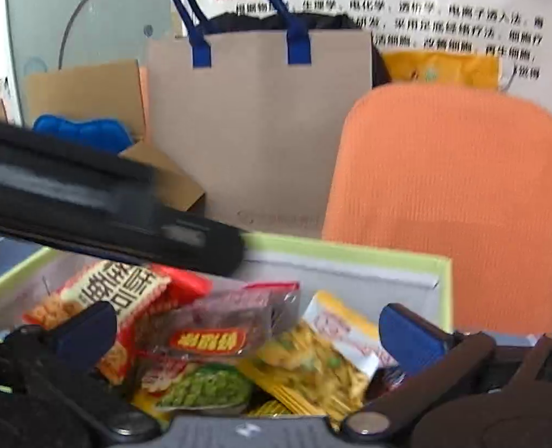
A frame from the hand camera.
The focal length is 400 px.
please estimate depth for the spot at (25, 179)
8.3 cm.
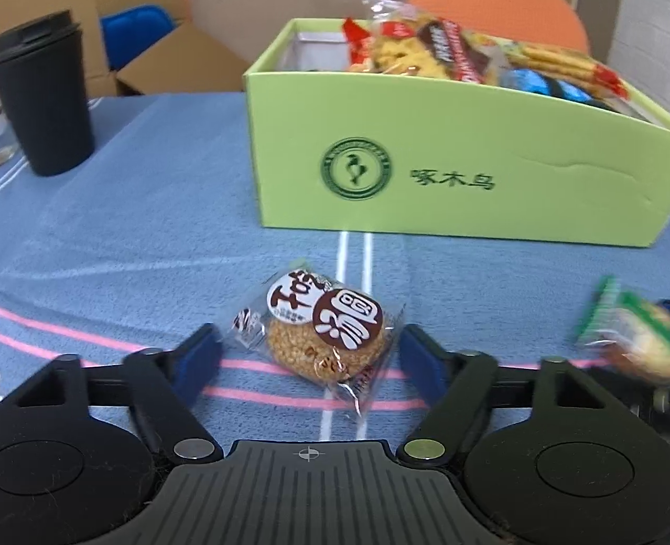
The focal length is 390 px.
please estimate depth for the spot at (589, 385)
8.0 cm.
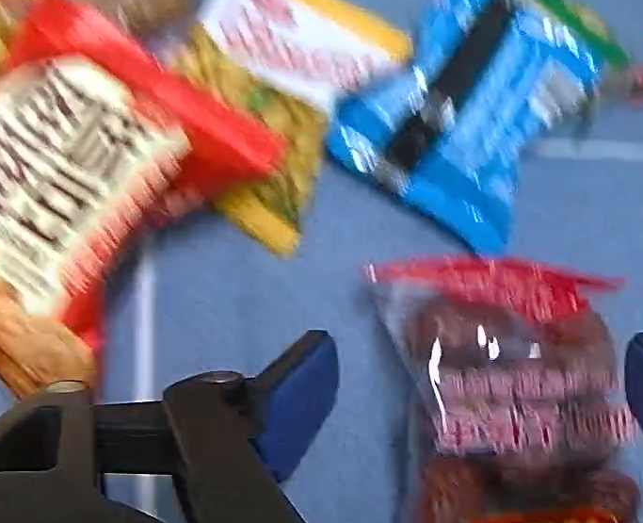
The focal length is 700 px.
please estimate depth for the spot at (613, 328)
22.0 cm.
